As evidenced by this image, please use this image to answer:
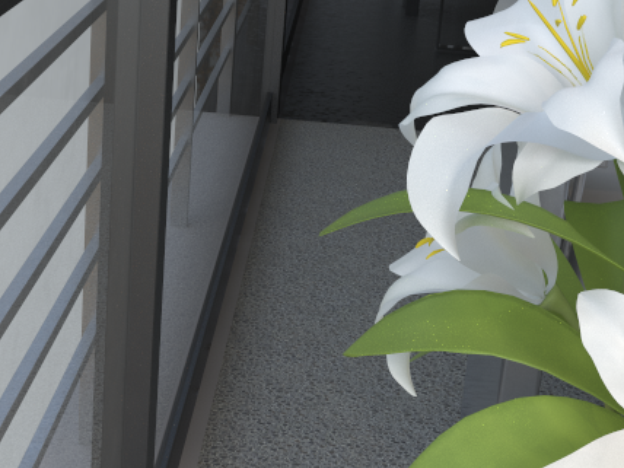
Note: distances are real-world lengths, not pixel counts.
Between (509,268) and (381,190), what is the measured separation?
2787 mm

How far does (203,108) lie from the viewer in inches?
116

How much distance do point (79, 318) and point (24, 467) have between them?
3.73ft

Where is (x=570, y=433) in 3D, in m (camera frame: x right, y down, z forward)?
(0.14, 0.10, 0.70)

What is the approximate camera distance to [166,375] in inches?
98.4

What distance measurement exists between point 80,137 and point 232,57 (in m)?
2.29

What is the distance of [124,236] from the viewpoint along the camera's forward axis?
2121 millimetres

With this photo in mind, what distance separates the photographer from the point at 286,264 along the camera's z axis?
304cm

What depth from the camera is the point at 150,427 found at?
159cm

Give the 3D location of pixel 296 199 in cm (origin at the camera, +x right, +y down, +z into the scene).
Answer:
(-4, -9, 347)

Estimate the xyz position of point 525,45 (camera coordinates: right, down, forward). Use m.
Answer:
(0.12, -0.11, 0.72)

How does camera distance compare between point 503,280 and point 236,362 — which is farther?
point 236,362

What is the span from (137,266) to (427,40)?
272 cm

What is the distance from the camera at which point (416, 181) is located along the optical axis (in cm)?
64

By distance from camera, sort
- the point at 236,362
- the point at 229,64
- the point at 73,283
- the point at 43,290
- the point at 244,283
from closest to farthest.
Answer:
the point at 43,290 → the point at 73,283 → the point at 236,362 → the point at 244,283 → the point at 229,64

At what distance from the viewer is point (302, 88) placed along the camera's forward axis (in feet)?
13.6

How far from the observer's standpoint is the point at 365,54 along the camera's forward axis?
4098 millimetres

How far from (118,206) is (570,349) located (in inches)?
58.2

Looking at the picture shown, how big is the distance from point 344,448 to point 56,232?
0.65m

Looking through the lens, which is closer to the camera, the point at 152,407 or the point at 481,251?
the point at 481,251

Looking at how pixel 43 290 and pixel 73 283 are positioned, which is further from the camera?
pixel 73 283

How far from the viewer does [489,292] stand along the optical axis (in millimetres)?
762

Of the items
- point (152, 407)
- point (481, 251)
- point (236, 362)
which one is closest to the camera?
point (481, 251)
